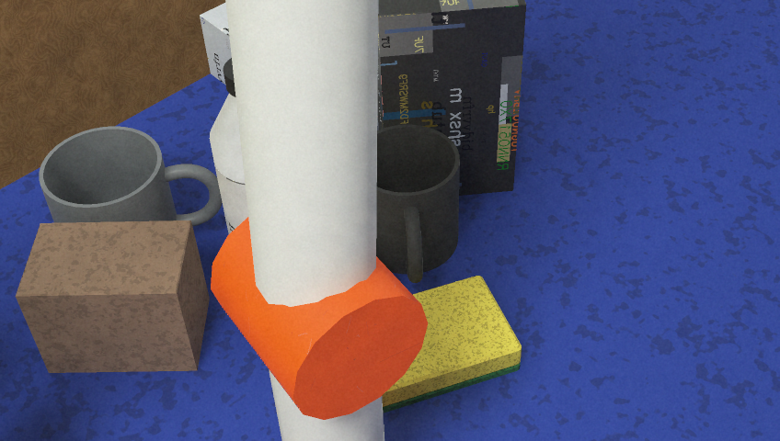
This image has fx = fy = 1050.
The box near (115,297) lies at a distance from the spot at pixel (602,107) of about 43.8 centimeters.
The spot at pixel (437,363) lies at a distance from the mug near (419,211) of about 10.6 centimeters.
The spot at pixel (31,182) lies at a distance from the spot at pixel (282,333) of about 47.0 centimeters.
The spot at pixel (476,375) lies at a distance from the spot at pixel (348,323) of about 26.2 centimeters.
